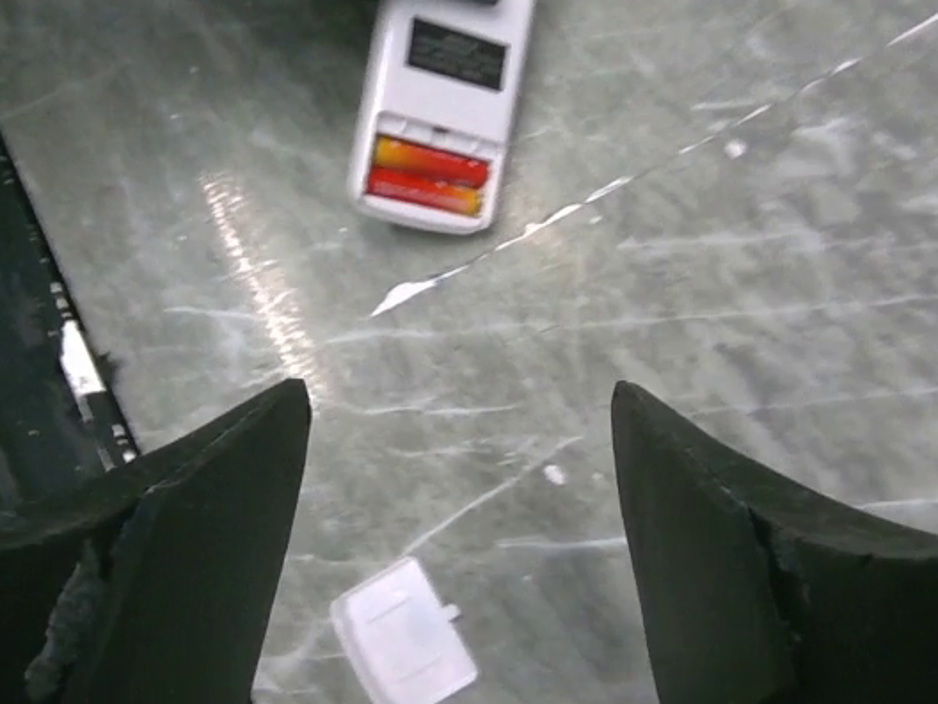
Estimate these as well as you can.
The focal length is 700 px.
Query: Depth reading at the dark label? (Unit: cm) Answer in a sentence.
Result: That's 23.9 centimeters.
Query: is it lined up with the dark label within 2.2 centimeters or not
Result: Yep
